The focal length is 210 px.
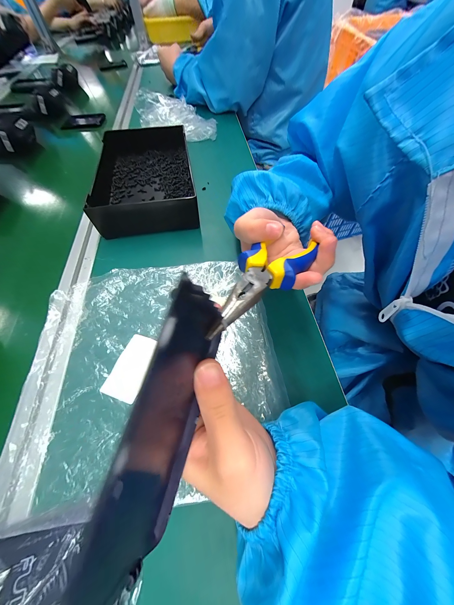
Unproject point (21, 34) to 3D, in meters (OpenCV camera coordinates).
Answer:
(-0.821, -1.073, 0.834)

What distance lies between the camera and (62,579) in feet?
0.47

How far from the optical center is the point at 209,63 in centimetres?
50.8

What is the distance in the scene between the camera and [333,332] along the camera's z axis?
1.129 feet

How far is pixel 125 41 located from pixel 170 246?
1.53 metres

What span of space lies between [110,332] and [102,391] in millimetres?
69

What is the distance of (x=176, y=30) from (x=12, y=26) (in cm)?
67.7

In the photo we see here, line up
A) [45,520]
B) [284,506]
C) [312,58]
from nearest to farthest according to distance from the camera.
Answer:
[284,506] → [45,520] → [312,58]

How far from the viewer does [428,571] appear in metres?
0.11

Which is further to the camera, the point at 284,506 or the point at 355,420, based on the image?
the point at 355,420

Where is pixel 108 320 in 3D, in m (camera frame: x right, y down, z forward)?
(-0.151, 0.023, 0.266)

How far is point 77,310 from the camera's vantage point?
0.27 metres

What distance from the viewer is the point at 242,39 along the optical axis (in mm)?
462

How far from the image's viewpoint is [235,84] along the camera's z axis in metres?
0.53

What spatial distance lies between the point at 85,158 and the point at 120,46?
0.84 meters

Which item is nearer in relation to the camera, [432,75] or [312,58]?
[432,75]

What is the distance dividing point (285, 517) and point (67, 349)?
0.864 ft

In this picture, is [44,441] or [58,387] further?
[58,387]

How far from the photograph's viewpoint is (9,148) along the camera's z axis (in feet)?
1.65

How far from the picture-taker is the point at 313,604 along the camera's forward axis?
3.86 inches

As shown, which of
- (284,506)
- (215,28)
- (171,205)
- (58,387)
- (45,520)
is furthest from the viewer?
(215,28)

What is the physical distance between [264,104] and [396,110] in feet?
2.15

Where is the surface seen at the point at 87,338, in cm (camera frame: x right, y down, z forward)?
(-16.9, 4.3, 25.2)
